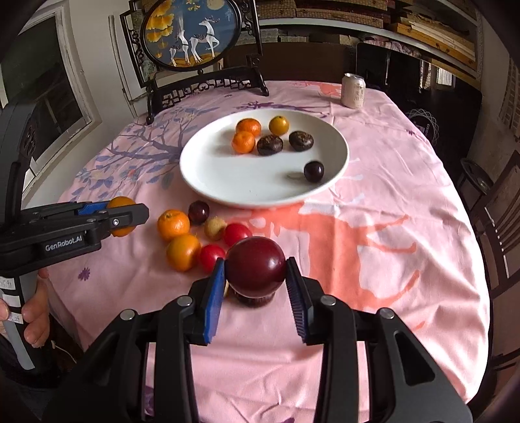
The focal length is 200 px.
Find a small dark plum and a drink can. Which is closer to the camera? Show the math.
Small dark plum: at (313, 170), depth ≈ 23.9 cm
Drink can: at (353, 84), depth ≈ 38.5 cm
Compare the depths: 23.9 < 38.5
Answer: small dark plum
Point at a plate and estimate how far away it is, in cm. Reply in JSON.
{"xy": [246, 181], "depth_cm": 27.3}
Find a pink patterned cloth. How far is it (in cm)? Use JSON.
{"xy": [389, 237], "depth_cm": 19.5}
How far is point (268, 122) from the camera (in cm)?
36.2
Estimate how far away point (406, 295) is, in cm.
15.0
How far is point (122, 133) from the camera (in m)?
0.496
